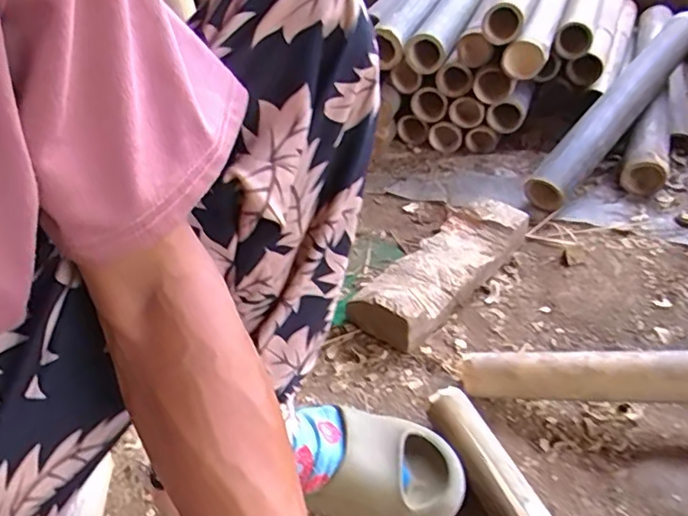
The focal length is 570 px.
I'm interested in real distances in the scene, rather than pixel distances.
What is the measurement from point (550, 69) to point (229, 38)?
2.761 feet

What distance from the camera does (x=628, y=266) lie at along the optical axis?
78.4 cm

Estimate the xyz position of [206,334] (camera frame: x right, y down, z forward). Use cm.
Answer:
(-6.8, 3.8, 28.0)

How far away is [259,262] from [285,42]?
0.481ft

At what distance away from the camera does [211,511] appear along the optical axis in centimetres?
27.8

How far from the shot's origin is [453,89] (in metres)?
0.986

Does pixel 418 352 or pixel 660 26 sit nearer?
pixel 418 352

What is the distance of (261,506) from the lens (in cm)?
27.8

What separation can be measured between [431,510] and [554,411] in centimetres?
19.8

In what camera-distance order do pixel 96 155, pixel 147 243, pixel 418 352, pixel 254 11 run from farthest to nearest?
1. pixel 418 352
2. pixel 254 11
3. pixel 147 243
4. pixel 96 155

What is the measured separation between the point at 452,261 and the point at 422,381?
0.179 metres

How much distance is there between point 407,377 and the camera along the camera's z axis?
658mm

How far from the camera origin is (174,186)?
0.890 feet

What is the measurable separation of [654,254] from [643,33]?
630 millimetres

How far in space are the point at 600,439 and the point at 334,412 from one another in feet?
0.882

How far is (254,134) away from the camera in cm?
34.1

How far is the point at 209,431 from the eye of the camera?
27.6 cm

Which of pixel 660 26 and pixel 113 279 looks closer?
pixel 113 279

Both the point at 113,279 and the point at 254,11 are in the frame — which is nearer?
the point at 113,279

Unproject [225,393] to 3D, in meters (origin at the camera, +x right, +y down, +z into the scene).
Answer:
(-0.059, 0.067, 0.278)

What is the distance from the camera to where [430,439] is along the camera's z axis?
1.794 ft

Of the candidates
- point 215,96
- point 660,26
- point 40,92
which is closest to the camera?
point 40,92

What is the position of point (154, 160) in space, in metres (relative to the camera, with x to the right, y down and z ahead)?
(-0.090, -0.046, 0.265)
